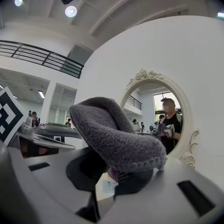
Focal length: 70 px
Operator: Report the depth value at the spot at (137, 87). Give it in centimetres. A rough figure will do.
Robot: Around 54 centimetres.
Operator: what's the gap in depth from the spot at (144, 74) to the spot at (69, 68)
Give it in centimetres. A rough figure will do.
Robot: Around 185 centimetres.
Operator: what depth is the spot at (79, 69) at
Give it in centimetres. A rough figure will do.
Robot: Around 255 centimetres.
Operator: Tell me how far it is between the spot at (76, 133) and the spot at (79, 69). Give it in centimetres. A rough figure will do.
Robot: Around 294 centimetres.
